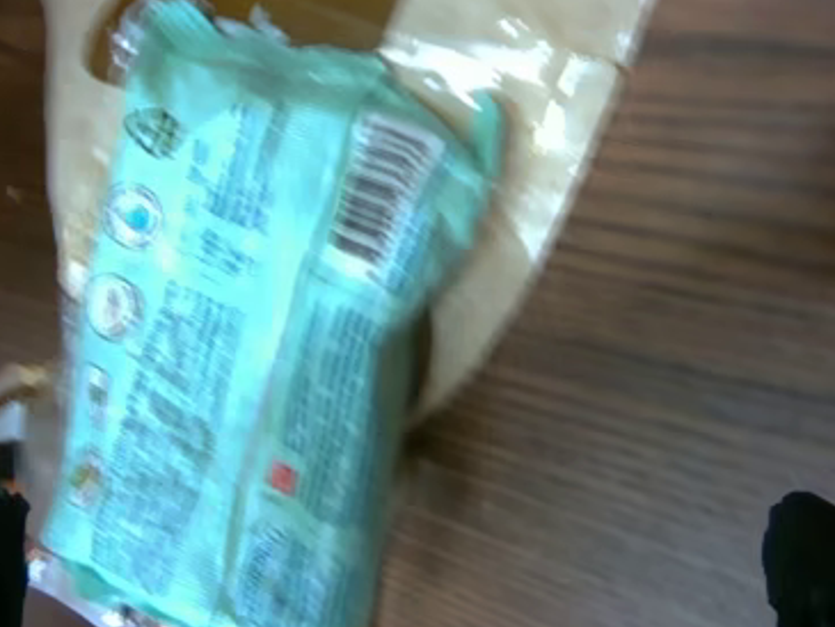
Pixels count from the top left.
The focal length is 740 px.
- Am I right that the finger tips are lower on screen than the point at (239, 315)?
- Yes.
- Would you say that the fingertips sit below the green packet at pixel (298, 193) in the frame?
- Yes.
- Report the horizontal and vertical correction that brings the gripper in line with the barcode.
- Left 0.3 cm and up 3.3 cm.
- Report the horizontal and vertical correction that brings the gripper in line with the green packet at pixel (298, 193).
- Left 2.1 cm and up 2.4 cm.
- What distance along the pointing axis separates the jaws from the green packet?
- 5.8 cm.
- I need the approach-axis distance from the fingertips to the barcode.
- 5.7 cm.
